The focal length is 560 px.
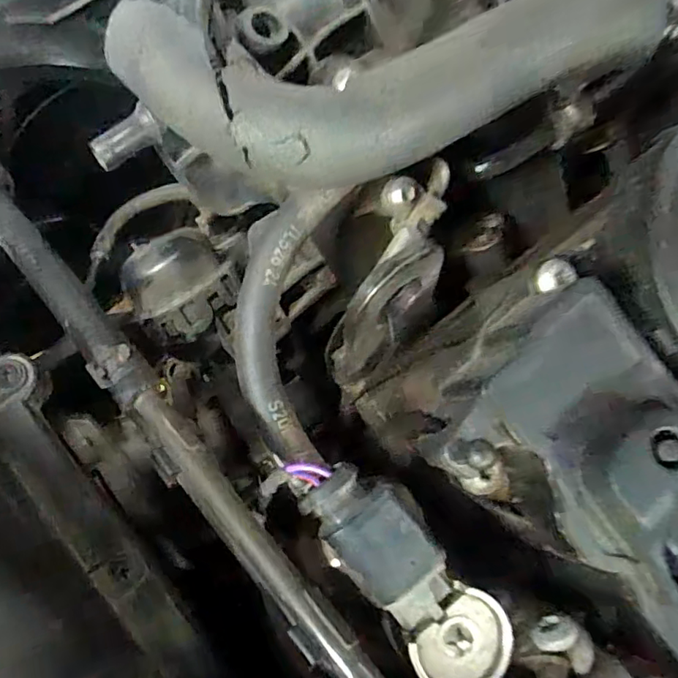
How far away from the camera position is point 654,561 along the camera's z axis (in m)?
0.152

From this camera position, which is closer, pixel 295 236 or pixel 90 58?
pixel 295 236

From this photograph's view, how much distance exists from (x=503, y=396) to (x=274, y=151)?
0.103 m

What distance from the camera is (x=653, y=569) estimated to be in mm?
152

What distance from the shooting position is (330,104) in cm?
17.8

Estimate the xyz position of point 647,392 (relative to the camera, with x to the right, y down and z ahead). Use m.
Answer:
(0.084, 0.015, 0.164)

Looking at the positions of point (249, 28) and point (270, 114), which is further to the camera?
point (249, 28)

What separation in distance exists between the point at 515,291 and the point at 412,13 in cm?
14.2

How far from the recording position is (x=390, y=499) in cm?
14.7

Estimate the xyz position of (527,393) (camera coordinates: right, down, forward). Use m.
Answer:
(0.050, 0.015, 0.157)

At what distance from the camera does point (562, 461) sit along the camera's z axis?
0.506 feet

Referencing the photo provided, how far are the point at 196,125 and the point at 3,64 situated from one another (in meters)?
0.269

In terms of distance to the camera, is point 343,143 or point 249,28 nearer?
point 343,143

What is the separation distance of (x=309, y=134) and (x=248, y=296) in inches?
2.34

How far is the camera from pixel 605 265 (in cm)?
18.2

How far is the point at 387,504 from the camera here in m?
0.147

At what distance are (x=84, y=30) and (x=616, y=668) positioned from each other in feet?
1.472

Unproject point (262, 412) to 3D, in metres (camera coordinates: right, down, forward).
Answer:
(-0.027, 0.026, 0.196)

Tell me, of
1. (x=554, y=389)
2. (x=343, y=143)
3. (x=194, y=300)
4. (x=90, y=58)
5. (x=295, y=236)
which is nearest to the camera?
(x=554, y=389)

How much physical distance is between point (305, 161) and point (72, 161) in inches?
11.38

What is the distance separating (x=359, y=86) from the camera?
18.0 centimetres

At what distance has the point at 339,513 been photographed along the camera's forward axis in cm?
14.9

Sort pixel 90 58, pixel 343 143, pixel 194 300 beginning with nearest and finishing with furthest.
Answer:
pixel 343 143 → pixel 194 300 → pixel 90 58
